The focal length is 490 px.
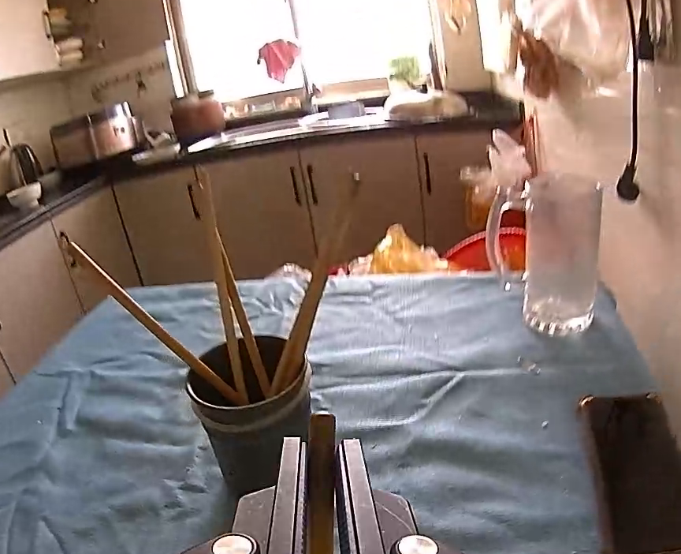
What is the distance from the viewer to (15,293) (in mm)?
1156

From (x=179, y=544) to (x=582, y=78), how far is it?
95.1 cm

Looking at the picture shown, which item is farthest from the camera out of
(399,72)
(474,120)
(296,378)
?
(399,72)

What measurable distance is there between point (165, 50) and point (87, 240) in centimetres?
101.2

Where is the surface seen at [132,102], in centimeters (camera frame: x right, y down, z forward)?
(-96.4, -84.7, 204.5)

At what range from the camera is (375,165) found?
1.507 meters

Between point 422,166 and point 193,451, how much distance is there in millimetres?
1268

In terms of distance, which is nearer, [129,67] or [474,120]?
[474,120]

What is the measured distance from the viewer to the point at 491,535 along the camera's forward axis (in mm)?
274

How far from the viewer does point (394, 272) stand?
938 mm

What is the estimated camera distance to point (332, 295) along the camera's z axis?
0.614m

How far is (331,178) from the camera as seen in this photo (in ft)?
5.076

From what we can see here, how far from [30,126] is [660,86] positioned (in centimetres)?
229.9

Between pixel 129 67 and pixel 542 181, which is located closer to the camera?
pixel 542 181

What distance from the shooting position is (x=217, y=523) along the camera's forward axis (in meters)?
0.309

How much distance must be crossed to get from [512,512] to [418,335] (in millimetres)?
241

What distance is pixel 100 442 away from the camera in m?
0.397

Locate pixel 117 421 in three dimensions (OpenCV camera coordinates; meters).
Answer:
(-0.220, 0.139, 0.425)

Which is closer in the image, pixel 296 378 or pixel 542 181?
pixel 296 378

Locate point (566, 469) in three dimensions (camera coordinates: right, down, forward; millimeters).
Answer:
(171, 138, 312)

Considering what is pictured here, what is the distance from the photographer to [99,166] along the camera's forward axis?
1657mm

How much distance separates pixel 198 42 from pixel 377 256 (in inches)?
66.21

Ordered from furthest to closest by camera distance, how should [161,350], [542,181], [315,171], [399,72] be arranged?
[399,72] > [315,171] > [161,350] > [542,181]
